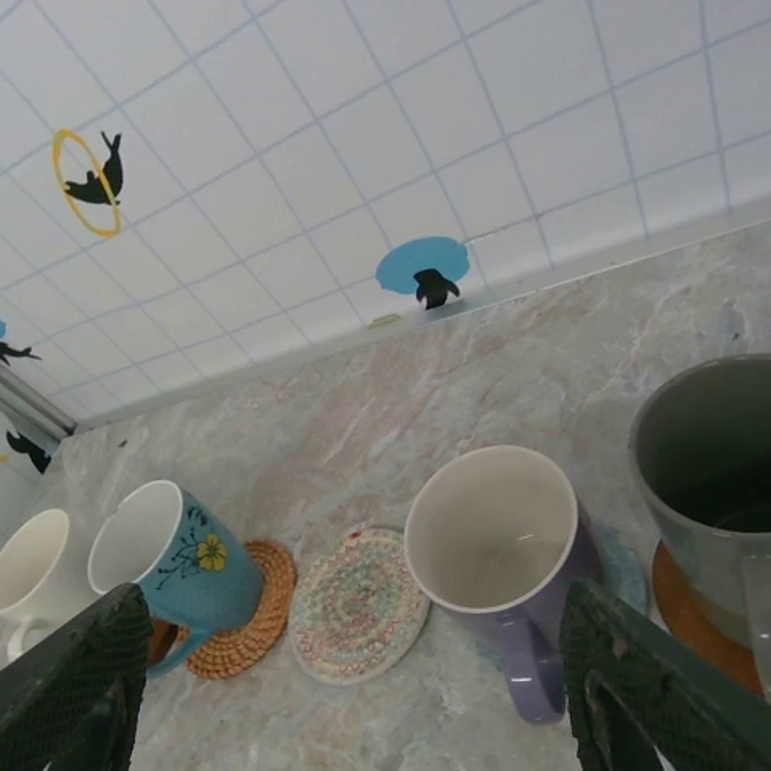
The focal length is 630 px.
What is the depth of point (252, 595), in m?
0.449
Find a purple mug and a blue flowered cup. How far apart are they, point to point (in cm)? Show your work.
Purple mug: pixel (498, 542), depth ~ 36.4 cm
Blue flowered cup: pixel (201, 585), depth ~ 40.4 cm
Difference in the image plane ~ 18.5 cm
Depth difference = 40.4 - 36.4 = 4.0 cm
Total distance = sqrt(difference in the image plane**2 + depth difference**2) = sqrt(18.5**2 + 4.0**2) = 18.9 cm
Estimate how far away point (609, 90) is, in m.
0.441
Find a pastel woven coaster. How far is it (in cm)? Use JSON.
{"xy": [358, 611], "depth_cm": 40.6}
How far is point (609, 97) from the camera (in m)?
0.444
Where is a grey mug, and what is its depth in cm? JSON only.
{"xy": [741, 440], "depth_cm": 26.9}
